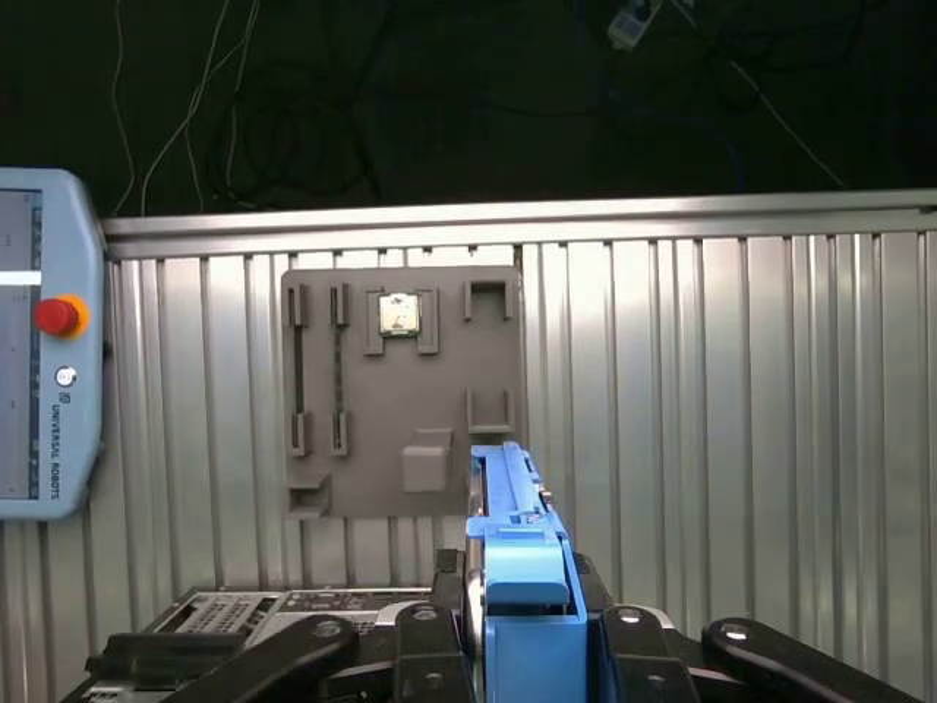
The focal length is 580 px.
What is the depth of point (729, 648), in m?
0.100
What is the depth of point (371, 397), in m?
0.507
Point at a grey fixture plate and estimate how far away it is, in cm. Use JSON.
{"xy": [401, 387], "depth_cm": 50.6}
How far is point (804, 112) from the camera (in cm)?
133.5
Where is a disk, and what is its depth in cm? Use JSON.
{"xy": [513, 566], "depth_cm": 11.7}
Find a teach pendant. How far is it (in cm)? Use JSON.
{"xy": [37, 352], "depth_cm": 48.1}
